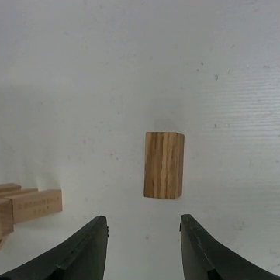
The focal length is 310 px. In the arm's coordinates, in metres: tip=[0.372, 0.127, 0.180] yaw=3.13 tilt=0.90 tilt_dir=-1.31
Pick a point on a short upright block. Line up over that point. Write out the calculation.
Short upright block: pixel (163, 164)
Going straight down, the gripper lands at: (201, 198)
Gap right in the image ≈ -0.027 m
Gap up in the image ≈ 0.033 m
Image right, in the arm's axes = (cos(yaw), sin(yaw)) = (cos(3.13), sin(3.13)) = (-1.000, 0.012)
Image up, in the arm's axes = (-sin(yaw), cos(yaw)) = (-0.012, -1.000)
Move = gap right × image right + gap up × image up = -0.027 × (-1.000, 0.012) + 0.033 × (-0.012, -1.000) = (0.027, -0.033) m
New position = tip + move = (0.372, 0.127) + (0.027, -0.033) = (0.399, 0.094) m
Distance to move = √(0.027² + (-0.033)²) = 0.043 m
Already lined up (within 0.02 m)? 0.043 ≥ 0.02, so no
